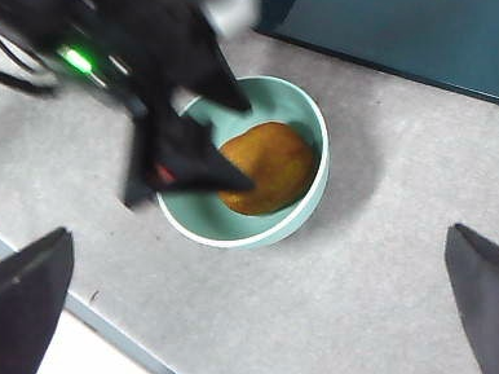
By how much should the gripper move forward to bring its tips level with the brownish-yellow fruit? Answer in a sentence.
I'd say 239 millimeters.
